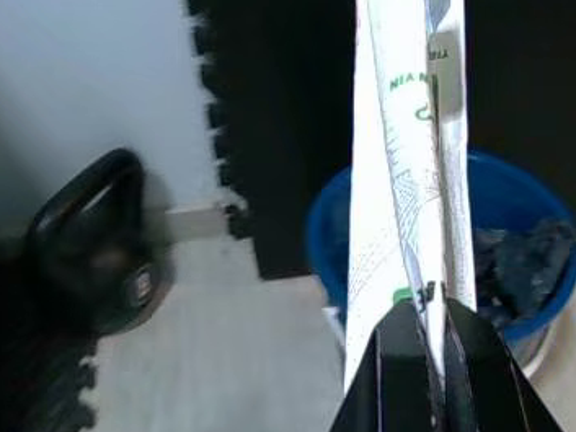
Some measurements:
- What's the range from the camera to the dark kettlebell seen at <98, 250>? No need to be exact.
- 94 centimeters
- The flat white wrapper seen at <405, 95> — depth? No need to be exact.
- 13 centimeters
- Is the separation between the surface at <261, 261> and the camera under 200 centimeters? Yes or no?
- yes
- Please estimate how far the dark kettlebell seen at <98, 250> lies from the flat white wrapper seen at <405, 95>. No need to be exact.
- 86 centimeters
- Is the gap between the camera and the surface at <333, 295> smaller than 40 centimeters? Yes or no?
- no
- Determine whether the surface at <39, 392> is positioned at a distance of less than 200 centimeters from the camera. Yes or no?
- yes
- Which of the surface at <82, 392> and the surface at <495, 426> is the camera farther from?
- the surface at <82, 392>
- how far away is the surface at <82, 392> from the surface at <239, 338>
No need to be exact.
- 23 centimeters
